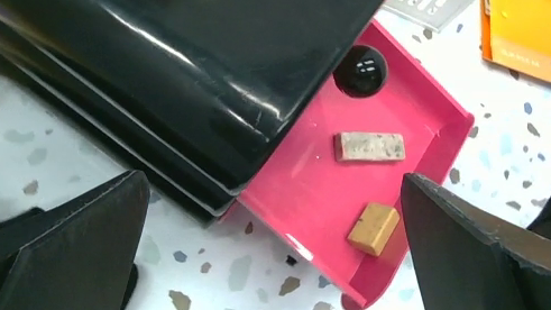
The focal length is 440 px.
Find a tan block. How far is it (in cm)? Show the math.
Position in the image: (372, 231)
Edge pixels: (361, 249), (387, 206)
Size in the image = √((387 − 361)² + (249 − 206)²) = 50 px
Actual size ≈ 3.4 cm
Depth = focal length × actual size ÷ size in the image = 440 × 3.4 ÷ 50 = 29.9 cm
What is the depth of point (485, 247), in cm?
8.6
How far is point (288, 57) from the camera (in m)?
0.199
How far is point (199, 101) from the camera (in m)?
0.186
